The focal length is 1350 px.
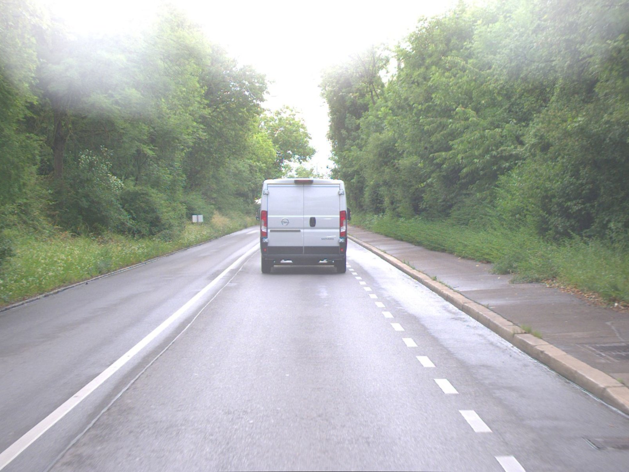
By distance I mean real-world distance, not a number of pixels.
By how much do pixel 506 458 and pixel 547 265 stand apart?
16.2m

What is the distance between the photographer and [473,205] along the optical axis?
41850mm

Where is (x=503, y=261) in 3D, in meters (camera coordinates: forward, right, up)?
(29.99, 4.22, -0.56)

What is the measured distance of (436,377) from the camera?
13.1m

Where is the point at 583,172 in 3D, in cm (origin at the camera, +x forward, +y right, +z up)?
(2621, 525, 124)

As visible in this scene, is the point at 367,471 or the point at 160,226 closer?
the point at 367,471

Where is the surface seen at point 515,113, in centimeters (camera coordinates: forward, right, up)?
(3558, 530, 321)

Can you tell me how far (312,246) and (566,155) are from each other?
242 inches

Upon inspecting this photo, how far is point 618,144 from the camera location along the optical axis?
2548 centimetres

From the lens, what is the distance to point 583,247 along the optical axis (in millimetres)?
25486

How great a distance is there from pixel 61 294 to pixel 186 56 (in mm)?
20584

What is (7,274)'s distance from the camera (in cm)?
2259

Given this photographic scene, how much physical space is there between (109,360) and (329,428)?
5059mm

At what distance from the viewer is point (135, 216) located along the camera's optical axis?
4702 centimetres

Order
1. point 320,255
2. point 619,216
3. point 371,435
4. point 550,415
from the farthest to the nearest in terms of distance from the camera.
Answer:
point 320,255 > point 619,216 > point 550,415 > point 371,435

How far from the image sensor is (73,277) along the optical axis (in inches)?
1201

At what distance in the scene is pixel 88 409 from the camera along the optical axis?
35.5ft

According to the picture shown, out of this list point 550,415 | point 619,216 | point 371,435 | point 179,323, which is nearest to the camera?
point 371,435

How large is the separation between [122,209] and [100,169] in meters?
2.44

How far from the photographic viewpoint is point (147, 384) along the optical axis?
12165 mm

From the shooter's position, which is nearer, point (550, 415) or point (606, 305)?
point (550, 415)

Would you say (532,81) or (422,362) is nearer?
(422,362)

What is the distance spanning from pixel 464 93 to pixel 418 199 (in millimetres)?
22735
